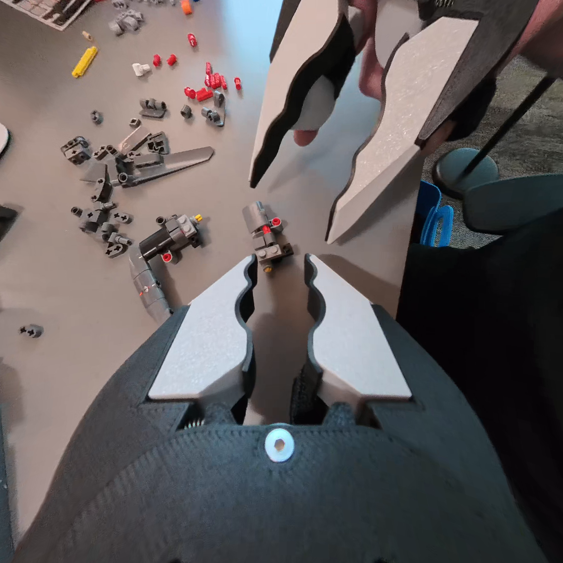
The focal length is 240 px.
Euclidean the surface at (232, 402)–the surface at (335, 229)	0.105 m
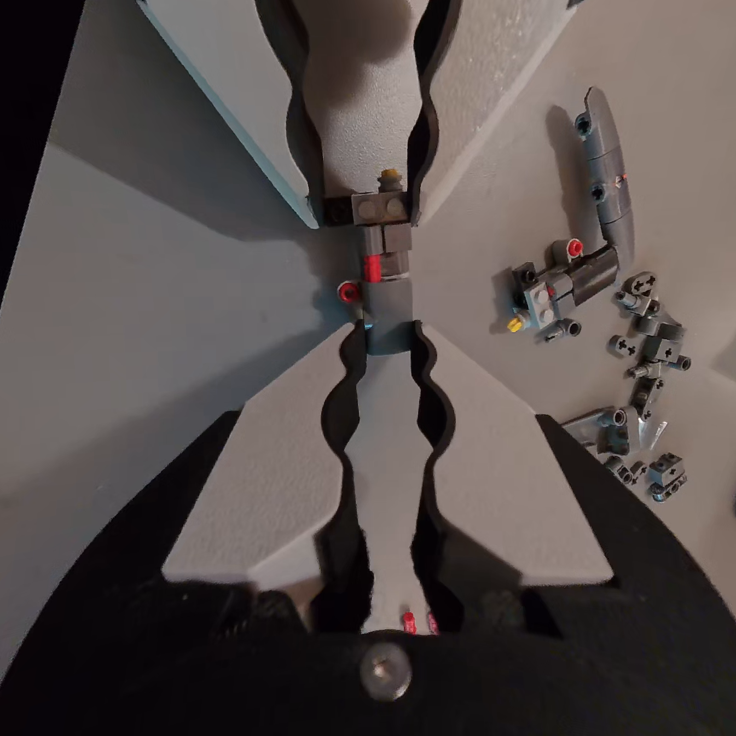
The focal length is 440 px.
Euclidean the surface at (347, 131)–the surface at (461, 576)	0.127 m
